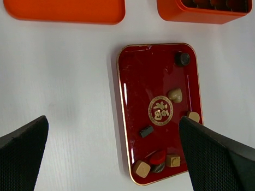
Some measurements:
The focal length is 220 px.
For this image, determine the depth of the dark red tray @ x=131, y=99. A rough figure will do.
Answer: 15 inches
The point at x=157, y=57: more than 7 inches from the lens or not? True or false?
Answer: true
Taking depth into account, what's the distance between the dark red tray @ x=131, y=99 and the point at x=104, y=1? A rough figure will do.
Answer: 7 inches
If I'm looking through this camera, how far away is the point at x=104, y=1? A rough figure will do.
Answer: 14 inches
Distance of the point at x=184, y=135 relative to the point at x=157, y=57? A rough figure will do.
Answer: 11 inches
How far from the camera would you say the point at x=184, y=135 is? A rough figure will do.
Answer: 6 inches
